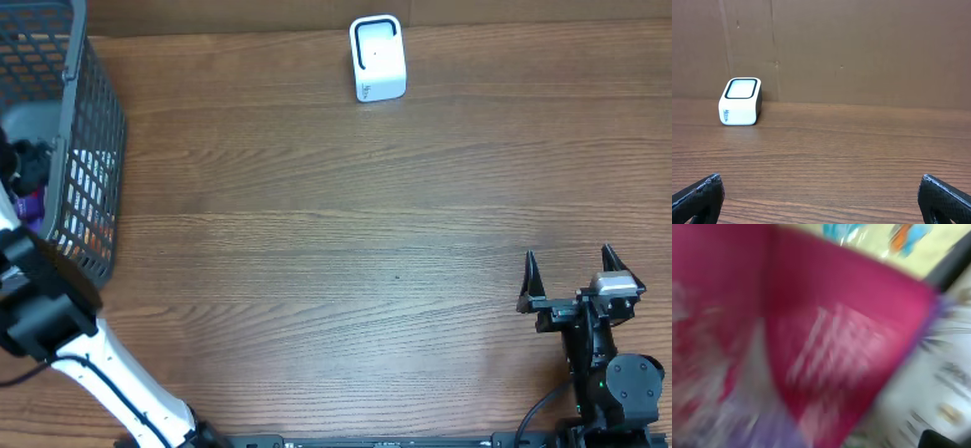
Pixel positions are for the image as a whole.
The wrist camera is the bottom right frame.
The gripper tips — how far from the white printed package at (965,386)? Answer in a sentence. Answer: The distance separating the white printed package at (965,386) from the fingertips is 9.5 cm.
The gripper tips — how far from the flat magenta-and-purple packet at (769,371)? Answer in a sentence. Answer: The distance separating the flat magenta-and-purple packet at (769,371) from the fingertips is 3.6 cm.
